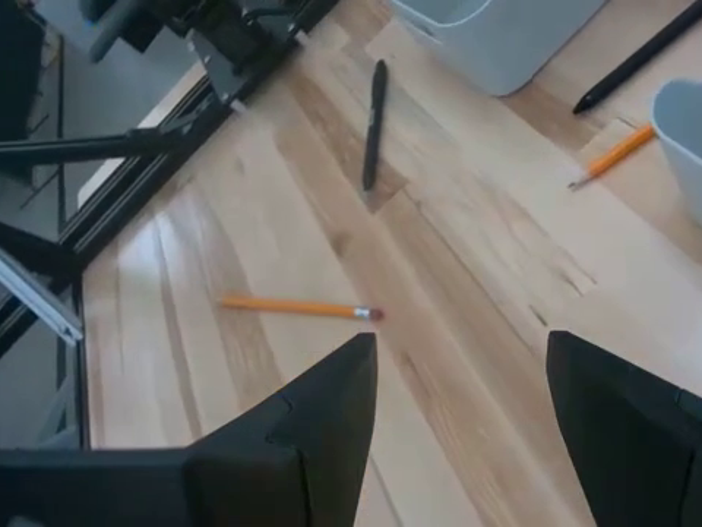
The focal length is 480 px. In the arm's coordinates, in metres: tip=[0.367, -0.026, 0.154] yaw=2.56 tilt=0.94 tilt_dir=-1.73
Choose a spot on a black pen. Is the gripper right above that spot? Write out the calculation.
Black pen: pixel (588, 100)
Where the gripper would land: (600, 434)
Error right in the picture ≈ 0.029 m (as if seen from straight overhead; perspective puts the point's pixel left of the landing spot)
Error up in the picture ≈ 0.206 m
Picture right, in the arm's axes = (cos(yaw), sin(yaw)) = (cos(2.56), sin(2.56)) = (-0.836, 0.549)
Picture up, in the arm's axes = (-sin(yaw), cos(yaw)) = (-0.549, -0.836)
Move = error right · picture right + error up · picture up = 0.029 · (-0.836, 0.549) + 0.206 · (-0.549, -0.836) = (-0.137, -0.156) m
Target = tip + move = (0.367, -0.026) + (-0.137, -0.156) = (0.230, -0.182) m
Distance to move = √((-0.137)² + (-0.156)²) = 0.208 m
Lined up (within 0.02 m)? 0.208 ≥ 0.02, so no
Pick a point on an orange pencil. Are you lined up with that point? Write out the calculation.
Orange pencil: pixel (614, 152)
Where the gripper would land: (600, 434)
Error right in the picture ≈ 0.037 m
Error up in the picture ≈ 0.161 m
Picture right, in the arm's axes = (cos(yaw), sin(yaw)) = (cos(2.56), sin(2.56)) = (-0.836, 0.549)
Picture up, in the arm's axes = (-sin(yaw), cos(yaw)) = (-0.549, -0.836)
Move = error right · picture right + error up · picture up = 0.037 · (-0.836, 0.549) + 0.161 · (-0.549, -0.836) = (-0.119, -0.114) m
Target = tip + move = (0.367, -0.026) + (-0.119, -0.114) = (0.248, -0.140) m
Distance to move = √((-0.119)² + (-0.114)²) = 0.165 m
Lined up (within 0.02 m)? 0.165 ≥ 0.02, so no
